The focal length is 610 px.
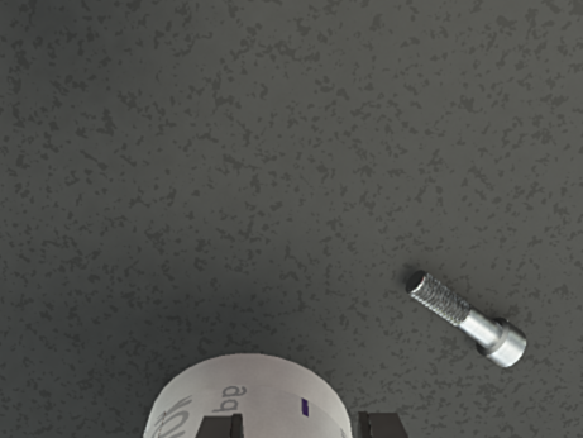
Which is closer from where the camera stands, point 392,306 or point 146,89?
point 146,89

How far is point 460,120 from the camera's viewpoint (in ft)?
0.515

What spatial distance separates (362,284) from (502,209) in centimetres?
4.4

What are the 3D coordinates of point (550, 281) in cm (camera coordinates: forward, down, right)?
(17.5, 1.8, 7.4)

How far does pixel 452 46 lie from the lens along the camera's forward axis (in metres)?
0.150

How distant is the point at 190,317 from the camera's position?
17.9cm

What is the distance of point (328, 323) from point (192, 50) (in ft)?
0.283

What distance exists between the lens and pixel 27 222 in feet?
0.547

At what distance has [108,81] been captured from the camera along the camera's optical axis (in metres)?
0.152

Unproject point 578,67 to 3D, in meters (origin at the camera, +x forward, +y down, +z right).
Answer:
(0.152, -0.038, 0.071)

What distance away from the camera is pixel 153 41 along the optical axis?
0.487ft

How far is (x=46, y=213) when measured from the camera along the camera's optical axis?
6.53 inches

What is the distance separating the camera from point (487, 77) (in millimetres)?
153

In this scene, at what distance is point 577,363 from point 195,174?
0.128 meters

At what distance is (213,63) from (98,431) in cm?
12.4
